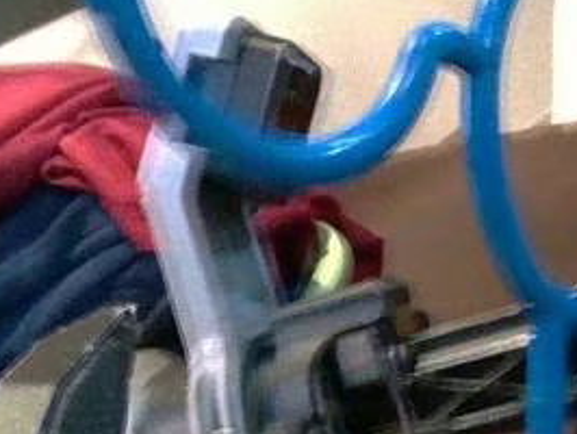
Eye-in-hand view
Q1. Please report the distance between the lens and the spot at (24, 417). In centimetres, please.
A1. 8 centimetres.

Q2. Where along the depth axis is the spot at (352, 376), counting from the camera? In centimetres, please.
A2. 21 centimetres.

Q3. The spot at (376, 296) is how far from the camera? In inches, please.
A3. 8 inches.

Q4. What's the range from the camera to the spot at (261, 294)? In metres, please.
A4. 0.23 metres.

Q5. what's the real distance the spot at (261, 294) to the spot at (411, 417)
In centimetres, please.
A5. 5 centimetres.

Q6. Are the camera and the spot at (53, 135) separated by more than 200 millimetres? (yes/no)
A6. Yes.

